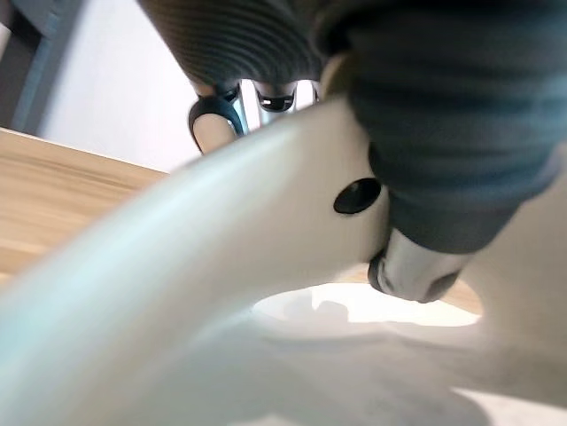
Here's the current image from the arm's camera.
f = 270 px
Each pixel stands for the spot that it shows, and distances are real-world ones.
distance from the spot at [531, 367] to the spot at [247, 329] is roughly 0.089 m
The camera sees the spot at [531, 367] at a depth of 0.080 m.
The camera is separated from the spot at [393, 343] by 0.099 m.
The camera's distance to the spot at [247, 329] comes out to 0.091 m.
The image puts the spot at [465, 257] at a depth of 0.062 m.
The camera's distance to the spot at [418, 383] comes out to 0.088 m.
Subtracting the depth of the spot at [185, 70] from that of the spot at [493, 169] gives -0.025 m.
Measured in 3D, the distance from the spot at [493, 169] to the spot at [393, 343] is 0.075 m.
